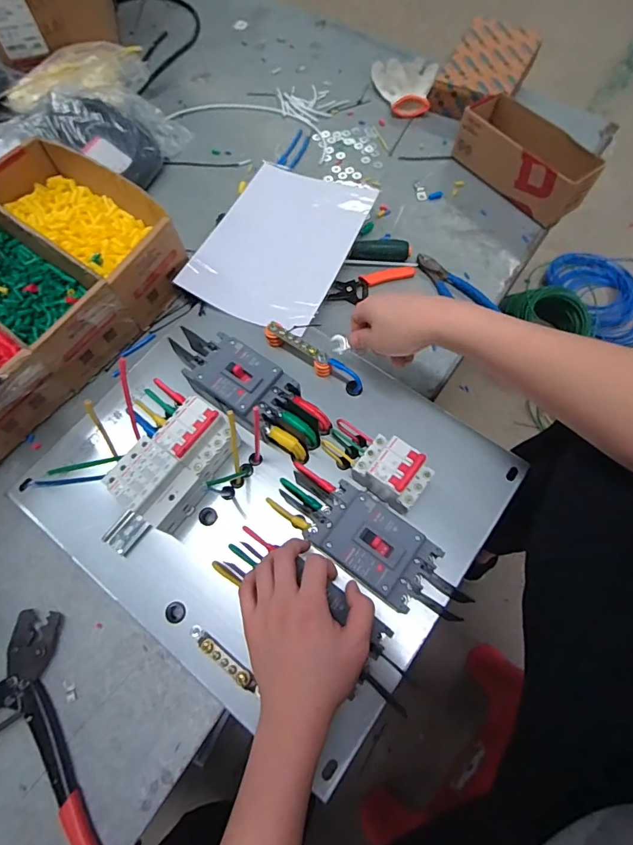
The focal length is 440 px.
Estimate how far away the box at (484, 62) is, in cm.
82.7
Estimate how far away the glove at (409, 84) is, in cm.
84.8
